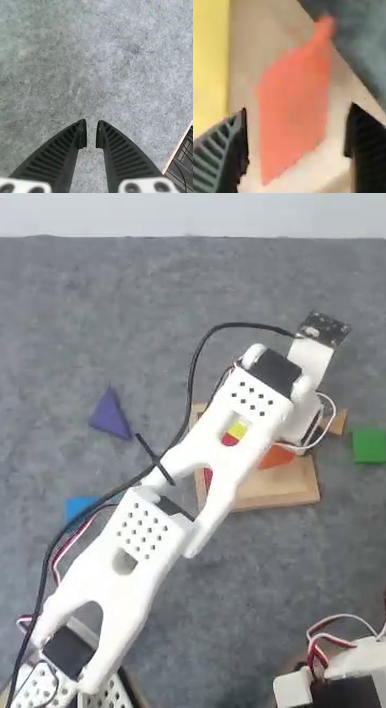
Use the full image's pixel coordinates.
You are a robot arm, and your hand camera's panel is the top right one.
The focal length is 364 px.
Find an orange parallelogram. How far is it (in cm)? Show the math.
Position in the image: (292, 102)
Edge pixels: (257, 97), (328, 102)
Size in the image = √((328 - 257)² + (102 - 97)²) = 71 px
Real size ≈ 2.8 cm
Depth = focal length × real size / size in the image = 364 × 2.8 / 71 = 14.4 cm
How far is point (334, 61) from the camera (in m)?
0.14
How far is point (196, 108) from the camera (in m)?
0.14
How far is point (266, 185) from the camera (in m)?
0.15
